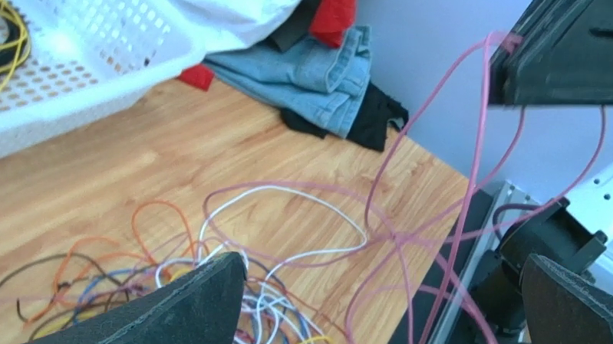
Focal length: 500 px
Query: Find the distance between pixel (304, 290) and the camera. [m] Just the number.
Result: 0.460
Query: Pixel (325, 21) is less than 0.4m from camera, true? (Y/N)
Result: N
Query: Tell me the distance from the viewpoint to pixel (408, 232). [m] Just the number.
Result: 0.581
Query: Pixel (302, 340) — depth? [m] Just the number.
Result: 0.417
